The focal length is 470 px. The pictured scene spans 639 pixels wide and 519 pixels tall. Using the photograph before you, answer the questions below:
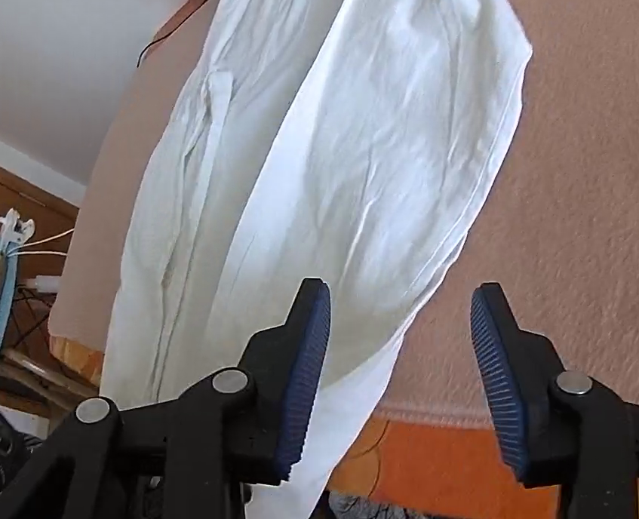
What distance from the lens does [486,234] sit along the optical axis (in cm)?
19.0

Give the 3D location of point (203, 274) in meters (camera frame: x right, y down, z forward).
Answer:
(-0.083, 0.013, 0.328)

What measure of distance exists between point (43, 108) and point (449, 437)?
57.67 inches

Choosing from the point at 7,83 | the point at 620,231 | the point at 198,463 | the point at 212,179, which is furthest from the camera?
the point at 7,83

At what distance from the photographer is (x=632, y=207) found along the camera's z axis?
0.482 feet

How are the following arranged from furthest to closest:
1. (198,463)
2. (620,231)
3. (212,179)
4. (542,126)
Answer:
(212,179), (542,126), (620,231), (198,463)

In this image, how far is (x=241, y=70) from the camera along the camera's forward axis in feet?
1.280

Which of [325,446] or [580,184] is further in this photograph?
[325,446]

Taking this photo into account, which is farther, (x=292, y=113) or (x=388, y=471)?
(x=292, y=113)

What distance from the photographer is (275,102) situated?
330 millimetres

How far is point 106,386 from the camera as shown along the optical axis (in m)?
0.380

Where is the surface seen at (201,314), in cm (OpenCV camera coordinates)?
(-8.2, 3.9, 31.8)

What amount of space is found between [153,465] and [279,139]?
221 mm

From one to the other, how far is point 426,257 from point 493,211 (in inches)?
1.41

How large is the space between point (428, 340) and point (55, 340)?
63.5 centimetres

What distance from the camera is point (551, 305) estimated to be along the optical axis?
16.1cm

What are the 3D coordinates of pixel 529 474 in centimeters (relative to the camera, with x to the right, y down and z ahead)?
(3.4, 3.9, 6.9)

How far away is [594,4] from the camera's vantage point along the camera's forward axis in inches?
7.00

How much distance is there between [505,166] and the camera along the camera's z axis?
19.3 centimetres

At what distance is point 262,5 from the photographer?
42.1 cm

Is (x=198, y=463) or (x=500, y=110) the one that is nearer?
(x=198, y=463)

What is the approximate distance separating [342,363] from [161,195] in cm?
25.0
